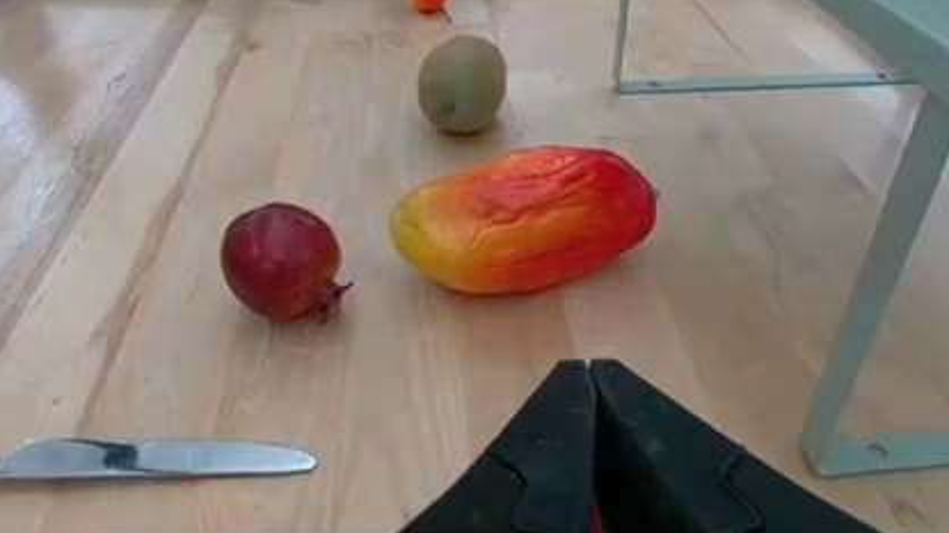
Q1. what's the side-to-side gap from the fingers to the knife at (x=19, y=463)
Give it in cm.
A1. For the knife at (x=19, y=463): 18.4 cm left.

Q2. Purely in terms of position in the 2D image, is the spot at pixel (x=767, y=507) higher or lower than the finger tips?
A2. In the 2D image, the spot at pixel (x=767, y=507) appears lower than the finger tips.

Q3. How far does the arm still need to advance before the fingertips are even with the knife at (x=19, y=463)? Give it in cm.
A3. That'd be 11.7 cm.

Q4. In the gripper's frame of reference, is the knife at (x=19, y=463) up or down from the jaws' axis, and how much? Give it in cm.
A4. It's 10.0 cm down in the gripper's frame.

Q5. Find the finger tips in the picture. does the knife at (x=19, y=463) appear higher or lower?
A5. The knife at (x=19, y=463) is lower in the picture.

